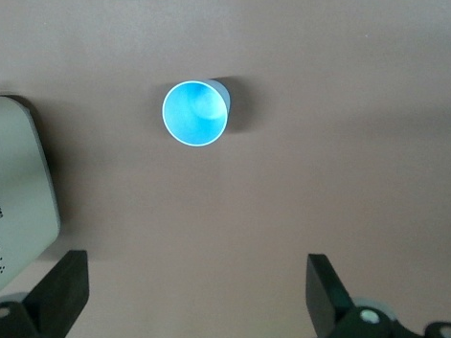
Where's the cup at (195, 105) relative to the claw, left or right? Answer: left
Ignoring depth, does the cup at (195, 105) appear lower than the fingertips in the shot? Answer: no
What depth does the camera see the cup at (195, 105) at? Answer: approx. 508 millimeters
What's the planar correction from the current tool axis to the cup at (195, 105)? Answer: left: 25 millimeters / up: 69 millimeters
